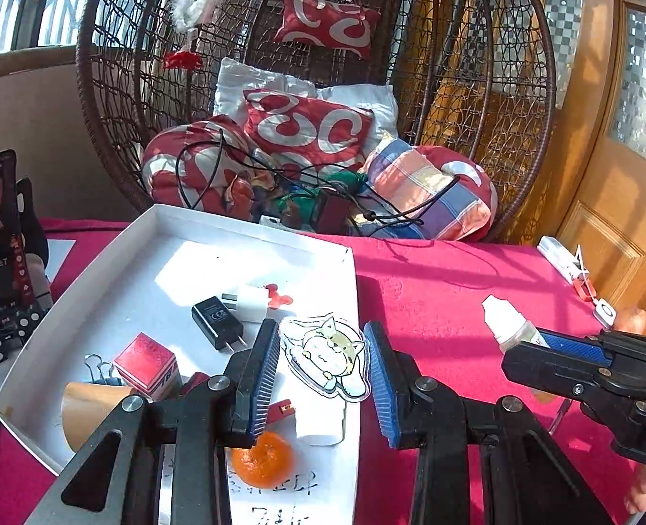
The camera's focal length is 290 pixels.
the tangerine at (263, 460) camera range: 5.7 inches
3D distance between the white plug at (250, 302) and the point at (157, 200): 9.3 inches
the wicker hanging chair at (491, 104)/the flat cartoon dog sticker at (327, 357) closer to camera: The flat cartoon dog sticker
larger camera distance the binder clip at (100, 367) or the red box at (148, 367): The binder clip
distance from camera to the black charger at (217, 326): 9.0 inches
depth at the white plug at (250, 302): 10.0 inches
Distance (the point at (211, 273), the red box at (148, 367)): 6.4 inches
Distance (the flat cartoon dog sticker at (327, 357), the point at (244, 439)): 2.1 inches
